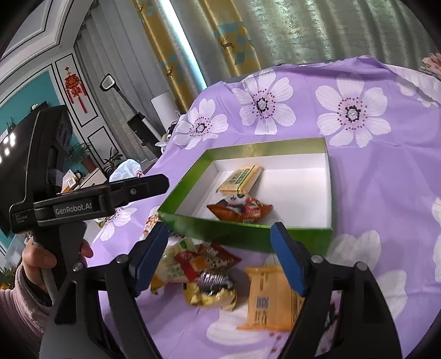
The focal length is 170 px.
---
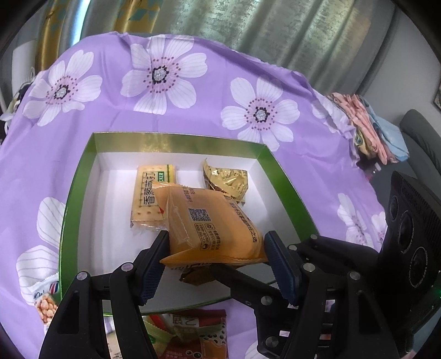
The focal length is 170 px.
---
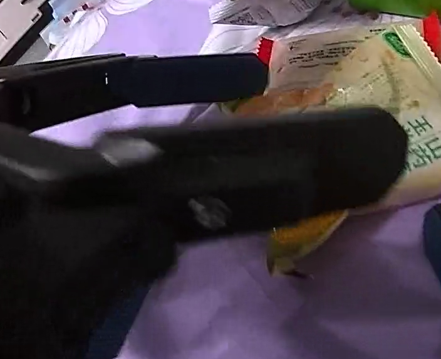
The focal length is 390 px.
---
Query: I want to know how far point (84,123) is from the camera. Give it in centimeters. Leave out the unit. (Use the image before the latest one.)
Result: 24.9
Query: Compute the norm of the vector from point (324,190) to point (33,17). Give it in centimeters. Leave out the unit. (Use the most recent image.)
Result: 213.8
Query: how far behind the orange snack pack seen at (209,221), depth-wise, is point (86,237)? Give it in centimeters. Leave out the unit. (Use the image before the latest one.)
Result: 2.6
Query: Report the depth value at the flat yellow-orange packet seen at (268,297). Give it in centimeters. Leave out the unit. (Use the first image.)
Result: 14.4
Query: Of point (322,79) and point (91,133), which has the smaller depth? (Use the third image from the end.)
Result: point (322,79)
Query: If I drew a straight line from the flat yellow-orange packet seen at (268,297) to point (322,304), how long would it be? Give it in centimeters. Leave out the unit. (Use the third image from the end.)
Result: 12.7
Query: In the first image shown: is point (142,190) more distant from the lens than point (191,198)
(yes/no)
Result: No.
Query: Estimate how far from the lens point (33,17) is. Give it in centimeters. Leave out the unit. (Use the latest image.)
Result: 175.0
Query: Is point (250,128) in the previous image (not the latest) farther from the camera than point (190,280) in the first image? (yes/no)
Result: Yes.
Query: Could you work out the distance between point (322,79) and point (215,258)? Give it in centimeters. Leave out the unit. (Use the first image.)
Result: 52.5
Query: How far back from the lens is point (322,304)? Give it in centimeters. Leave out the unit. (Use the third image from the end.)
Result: 4.3
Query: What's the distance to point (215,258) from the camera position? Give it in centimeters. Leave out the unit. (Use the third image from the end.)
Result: 21.8
